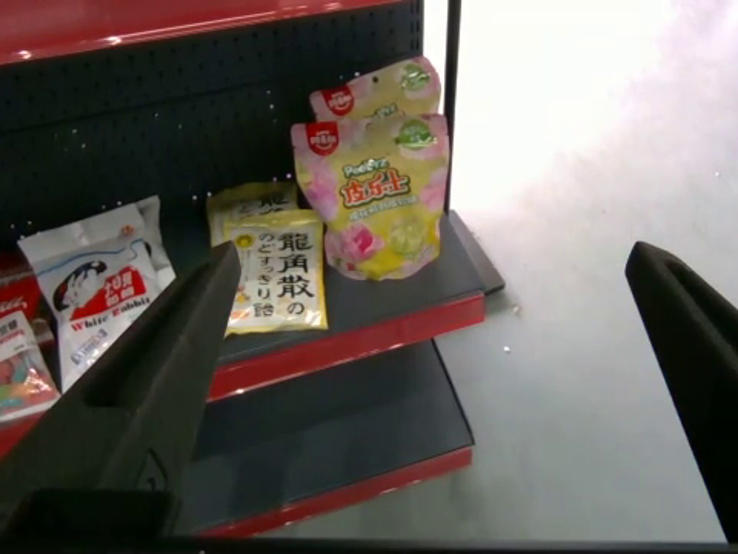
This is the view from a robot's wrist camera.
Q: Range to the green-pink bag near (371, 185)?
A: roughly 58.7cm
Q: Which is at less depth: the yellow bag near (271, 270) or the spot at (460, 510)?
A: the yellow bag near (271, 270)
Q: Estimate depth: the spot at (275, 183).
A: roughly 79.3cm
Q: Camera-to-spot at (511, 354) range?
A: roughly 121.2cm
